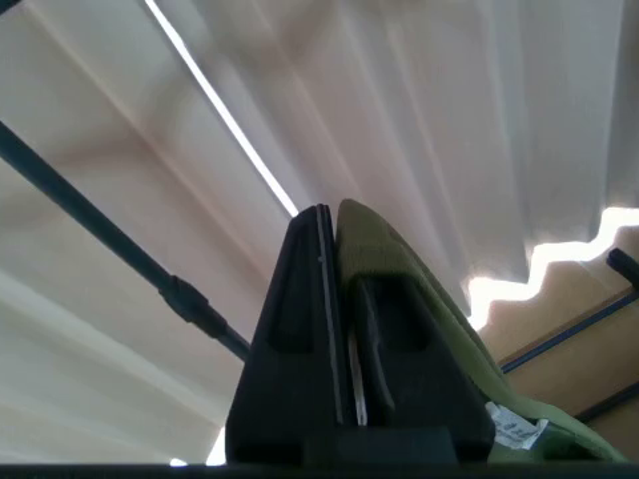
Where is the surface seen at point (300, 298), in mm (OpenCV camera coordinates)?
(-5, 13, 98)

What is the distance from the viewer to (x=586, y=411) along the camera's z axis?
0.94 meters

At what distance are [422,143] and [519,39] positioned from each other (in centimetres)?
20.8

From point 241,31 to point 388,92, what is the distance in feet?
0.74

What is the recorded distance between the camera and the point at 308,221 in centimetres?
12.2

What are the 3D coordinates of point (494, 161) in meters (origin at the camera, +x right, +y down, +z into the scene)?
(0.316, -0.142, 0.811)

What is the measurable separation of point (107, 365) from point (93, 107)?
1.801 feet

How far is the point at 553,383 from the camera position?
994 mm

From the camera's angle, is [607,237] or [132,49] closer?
[132,49]

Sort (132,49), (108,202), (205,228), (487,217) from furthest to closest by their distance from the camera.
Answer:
(487,217), (205,228), (108,202), (132,49)

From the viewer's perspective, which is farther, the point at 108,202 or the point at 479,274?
the point at 479,274

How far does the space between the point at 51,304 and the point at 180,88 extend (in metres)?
0.41

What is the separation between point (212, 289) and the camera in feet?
2.60

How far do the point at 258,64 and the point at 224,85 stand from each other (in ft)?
0.19

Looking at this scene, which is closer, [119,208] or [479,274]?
[119,208]

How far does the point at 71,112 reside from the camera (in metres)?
0.52

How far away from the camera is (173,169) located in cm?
64.9

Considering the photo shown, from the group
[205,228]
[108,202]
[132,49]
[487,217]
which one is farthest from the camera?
[487,217]

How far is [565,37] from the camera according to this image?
706 mm

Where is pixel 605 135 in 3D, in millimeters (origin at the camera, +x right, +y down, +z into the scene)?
(557, -205, 878)

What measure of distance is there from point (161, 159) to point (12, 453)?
75.3 centimetres

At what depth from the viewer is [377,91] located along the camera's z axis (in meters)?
0.62

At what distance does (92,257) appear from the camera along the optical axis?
2.208ft
